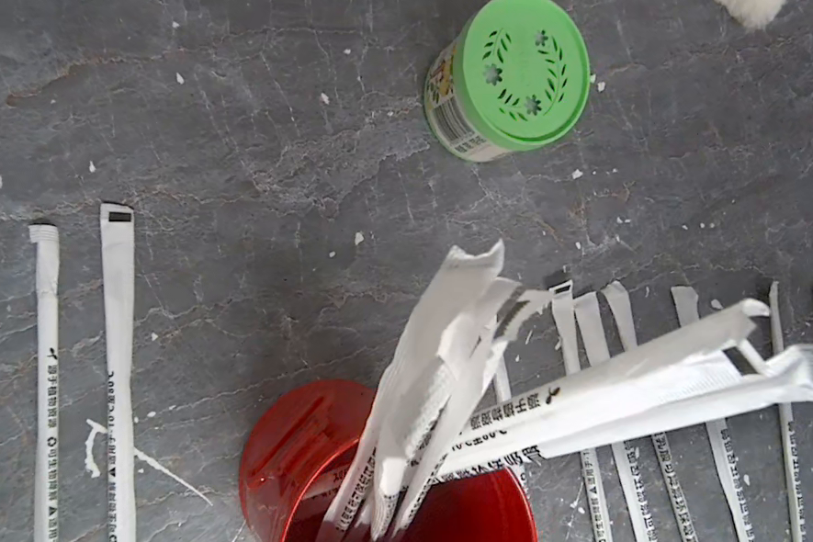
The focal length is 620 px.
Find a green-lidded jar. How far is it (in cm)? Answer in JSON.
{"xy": [503, 94], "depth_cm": 28.8}
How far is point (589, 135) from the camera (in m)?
0.359
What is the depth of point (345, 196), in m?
0.319
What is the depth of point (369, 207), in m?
0.323
